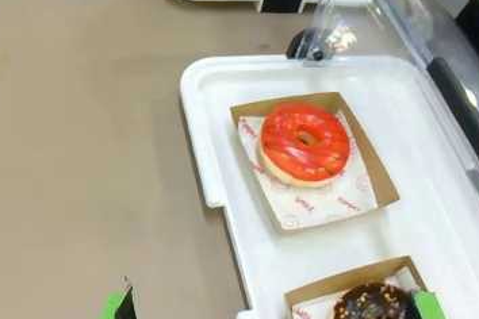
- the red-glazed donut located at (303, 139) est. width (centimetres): 9
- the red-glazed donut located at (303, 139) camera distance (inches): 19
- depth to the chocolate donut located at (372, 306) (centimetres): 39
